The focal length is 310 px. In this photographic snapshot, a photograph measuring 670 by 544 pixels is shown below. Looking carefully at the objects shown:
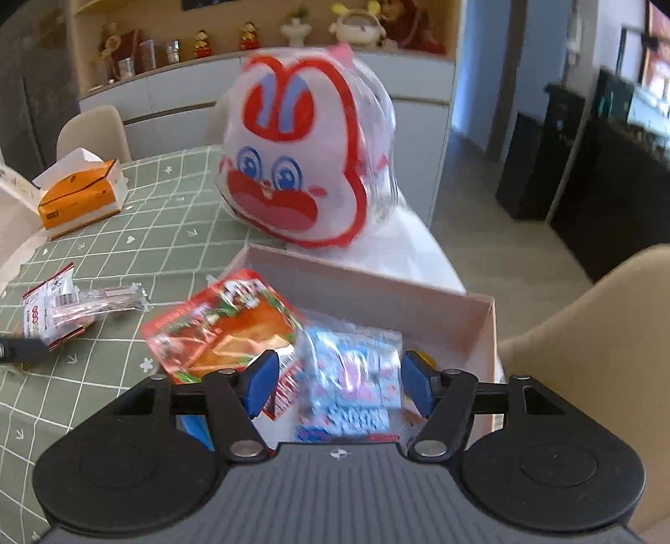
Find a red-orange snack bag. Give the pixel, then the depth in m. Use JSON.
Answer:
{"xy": [226, 331], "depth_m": 0.183}

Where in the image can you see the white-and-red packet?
(46, 310)

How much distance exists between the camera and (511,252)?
1.656m

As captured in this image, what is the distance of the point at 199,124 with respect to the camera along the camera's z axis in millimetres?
1079

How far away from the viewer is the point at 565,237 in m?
1.734

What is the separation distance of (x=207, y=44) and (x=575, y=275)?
236.5 centimetres

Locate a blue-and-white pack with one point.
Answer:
[356,377]

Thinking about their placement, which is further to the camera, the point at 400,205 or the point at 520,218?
the point at 520,218

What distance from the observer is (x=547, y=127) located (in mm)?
1429

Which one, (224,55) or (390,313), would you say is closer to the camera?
(390,313)

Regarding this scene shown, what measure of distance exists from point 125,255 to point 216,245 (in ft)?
0.432

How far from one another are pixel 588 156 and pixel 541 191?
1.462 ft

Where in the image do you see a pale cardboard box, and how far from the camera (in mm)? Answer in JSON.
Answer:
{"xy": [377, 289], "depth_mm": 228}

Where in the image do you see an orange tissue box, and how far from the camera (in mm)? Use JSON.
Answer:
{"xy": [80, 197], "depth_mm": 354}

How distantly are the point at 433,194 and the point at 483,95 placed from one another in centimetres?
197.2

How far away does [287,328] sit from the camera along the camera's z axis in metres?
0.182

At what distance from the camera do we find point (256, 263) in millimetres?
243

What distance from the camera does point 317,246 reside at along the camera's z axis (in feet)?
1.064

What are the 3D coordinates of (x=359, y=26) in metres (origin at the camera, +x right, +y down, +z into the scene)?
(0.081, -1.014, 0.923)

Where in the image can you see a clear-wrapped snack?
[109, 299]

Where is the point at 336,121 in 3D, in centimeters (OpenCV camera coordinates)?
(-0.2, -14.1, 24.7)

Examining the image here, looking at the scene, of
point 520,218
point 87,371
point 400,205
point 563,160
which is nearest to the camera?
point 87,371

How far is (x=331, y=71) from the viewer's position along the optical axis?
222 mm
